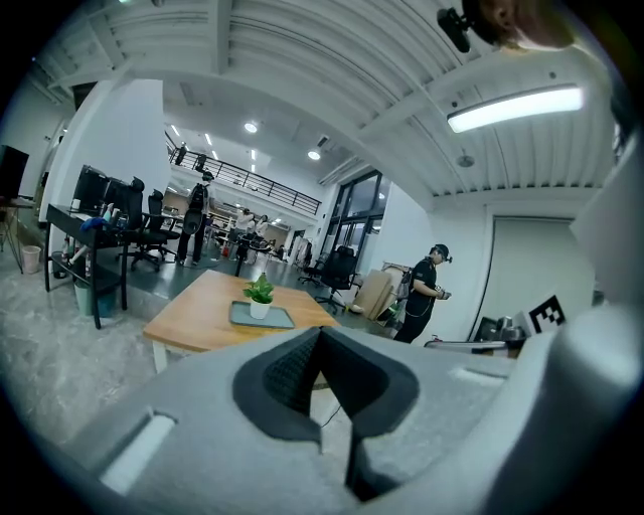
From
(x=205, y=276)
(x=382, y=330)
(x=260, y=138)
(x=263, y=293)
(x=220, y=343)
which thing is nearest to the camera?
(x=220, y=343)

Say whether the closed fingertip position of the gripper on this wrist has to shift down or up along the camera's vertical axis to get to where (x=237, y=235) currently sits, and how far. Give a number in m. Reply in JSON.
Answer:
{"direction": "up", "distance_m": 0.300}

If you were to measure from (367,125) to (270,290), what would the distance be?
209.7 cm

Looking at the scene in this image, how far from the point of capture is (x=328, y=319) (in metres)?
1.051

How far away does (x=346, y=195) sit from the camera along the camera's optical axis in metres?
6.368

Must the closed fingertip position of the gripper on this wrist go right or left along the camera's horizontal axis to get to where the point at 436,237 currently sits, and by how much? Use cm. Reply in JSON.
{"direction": "right", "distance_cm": 209.9}

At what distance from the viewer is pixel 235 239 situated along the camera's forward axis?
1.775 meters

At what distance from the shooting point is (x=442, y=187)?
2.126 meters

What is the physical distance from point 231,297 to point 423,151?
264.3 centimetres

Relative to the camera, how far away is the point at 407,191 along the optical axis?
2.293 m

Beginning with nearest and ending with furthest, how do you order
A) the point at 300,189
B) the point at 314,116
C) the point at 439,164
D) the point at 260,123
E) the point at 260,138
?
the point at 314,116 < the point at 439,164 < the point at 260,123 < the point at 260,138 < the point at 300,189

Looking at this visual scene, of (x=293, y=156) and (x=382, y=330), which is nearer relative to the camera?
(x=382, y=330)

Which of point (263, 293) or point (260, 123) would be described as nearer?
point (263, 293)

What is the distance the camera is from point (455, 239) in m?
2.096

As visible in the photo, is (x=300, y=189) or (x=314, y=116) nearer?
(x=314, y=116)

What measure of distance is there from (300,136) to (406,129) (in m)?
5.328

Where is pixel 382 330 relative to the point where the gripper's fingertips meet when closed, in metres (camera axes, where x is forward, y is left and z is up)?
(2.300, -1.063, -1.280)

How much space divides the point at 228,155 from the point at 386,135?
8.237m

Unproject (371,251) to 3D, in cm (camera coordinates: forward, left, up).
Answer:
(422.4, -142.5, 8.9)

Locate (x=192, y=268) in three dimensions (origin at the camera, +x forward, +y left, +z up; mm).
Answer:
(2294, 2383, -241)

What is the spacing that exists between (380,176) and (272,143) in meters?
4.908

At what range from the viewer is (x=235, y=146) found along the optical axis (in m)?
5.802

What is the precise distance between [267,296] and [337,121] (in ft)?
6.484

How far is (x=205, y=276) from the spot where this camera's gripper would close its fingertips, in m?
1.282

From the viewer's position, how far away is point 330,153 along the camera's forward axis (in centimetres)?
571.7

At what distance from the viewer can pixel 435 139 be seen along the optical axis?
1.301 m

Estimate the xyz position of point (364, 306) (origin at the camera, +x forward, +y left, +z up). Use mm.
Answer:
(2975, -879, -1060)
